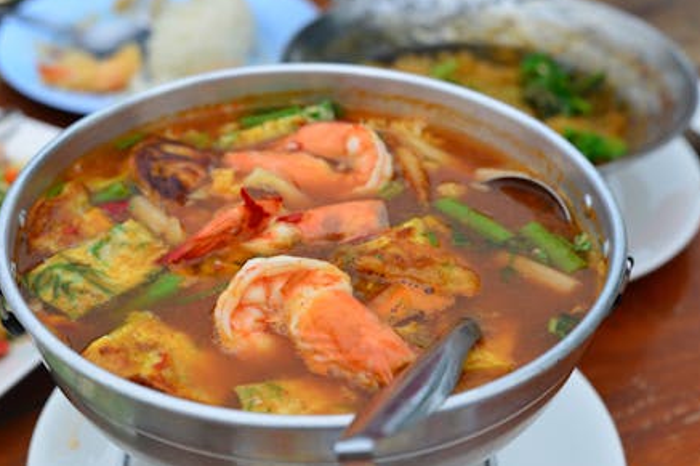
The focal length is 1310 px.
1. State how much farther from the camera point 258,77 is than the metal spoon at 404,402. Round it. Tell me briefly.
Something like 16 cm.
2. Do you think the shrimp at 281,228 or the white plate at 660,204 is closer to the camera? Tell me briefly.
The shrimp, by the look of it.
3. For the stainless steel pot at 309,439 and point 66,0, whose distance to the camera is larger? Answer in a sentence.
Point 66,0 sits farther back.
4. the depth at point 683,165? Round it. Tell me briefly.
73 cm, roughly.
5. What is the Euclidean distance between point 479,120 and the shrimp at 281,228? Round it. Tell me briefly.
Just about 10 cm.
6. Tell me if point 479,120 is beyond 23 cm from the camera. True or false?
true
7. I need the actual distance from the stainless steel pot at 309,439 to the metal spoon at 404,402, not the on-screen one. Round it. Answer in a sentence.
I get 3 cm.
